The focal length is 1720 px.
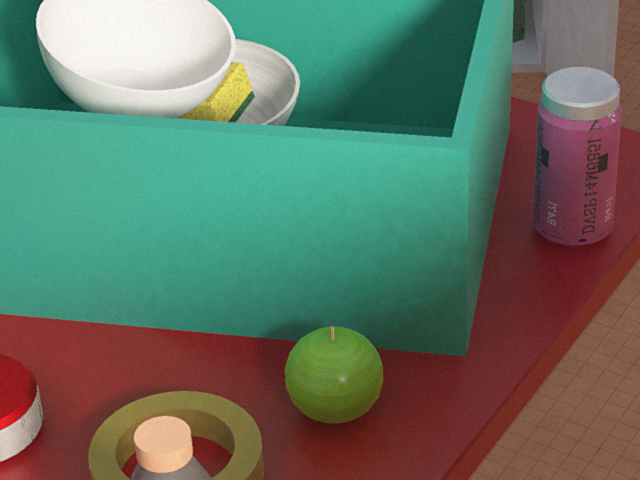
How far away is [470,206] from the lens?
1.13m

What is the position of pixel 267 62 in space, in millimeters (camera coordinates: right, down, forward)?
(-42, -141, 1368)

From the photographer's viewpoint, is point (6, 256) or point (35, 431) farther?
point (6, 256)

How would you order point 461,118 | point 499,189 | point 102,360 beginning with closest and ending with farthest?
point 461,118 → point 102,360 → point 499,189

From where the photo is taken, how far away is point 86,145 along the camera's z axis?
3.758 feet

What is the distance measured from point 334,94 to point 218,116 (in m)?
0.18

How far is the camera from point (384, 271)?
3.805ft

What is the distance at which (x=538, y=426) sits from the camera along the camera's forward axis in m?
2.10

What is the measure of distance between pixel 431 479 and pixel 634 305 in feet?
4.10

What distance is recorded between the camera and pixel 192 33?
1297 millimetres

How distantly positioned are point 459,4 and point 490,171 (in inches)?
6.35

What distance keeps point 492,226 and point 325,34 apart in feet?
0.71

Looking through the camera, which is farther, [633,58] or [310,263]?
[633,58]

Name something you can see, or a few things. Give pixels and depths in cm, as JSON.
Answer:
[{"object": "jar", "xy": [577, 156], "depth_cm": 123.4}]

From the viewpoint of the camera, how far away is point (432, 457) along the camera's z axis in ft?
3.64

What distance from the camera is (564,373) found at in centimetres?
218.3

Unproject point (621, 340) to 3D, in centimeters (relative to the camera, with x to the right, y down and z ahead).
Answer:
(39.2, 13.1, 223.2)

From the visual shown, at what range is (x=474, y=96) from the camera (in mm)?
1143
